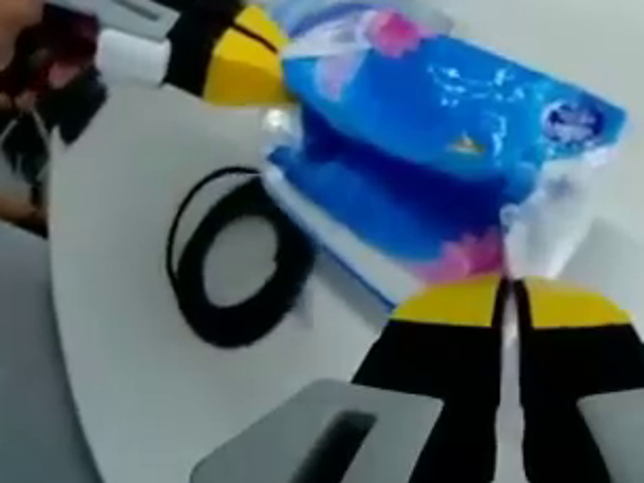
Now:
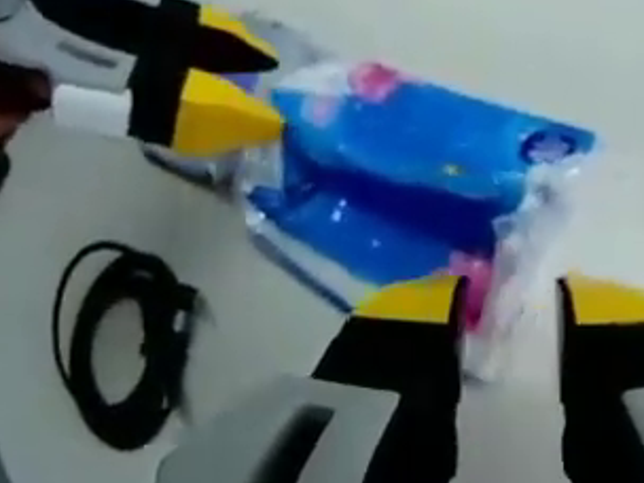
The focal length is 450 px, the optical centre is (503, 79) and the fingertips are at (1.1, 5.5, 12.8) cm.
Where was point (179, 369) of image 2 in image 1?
[303, 272]
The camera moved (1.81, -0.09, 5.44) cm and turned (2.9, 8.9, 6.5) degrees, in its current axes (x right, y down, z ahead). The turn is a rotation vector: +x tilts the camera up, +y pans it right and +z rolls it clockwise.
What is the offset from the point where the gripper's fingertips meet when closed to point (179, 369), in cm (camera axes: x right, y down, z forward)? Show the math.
Match in image 1: (303, 272)
Lens distortion: too large to triangulate
Estimated depth ~ 12.5 cm
Right of the camera ~ -14.1 cm
Down from the camera ~ 12.6 cm
From the fingertips = (right, down, depth) - fingertips = (-14.1, 12.6, 12.5) - (1.1, 5.5, 12.8) = (-15.2, 7.1, -0.3) cm
Between the fingers? no
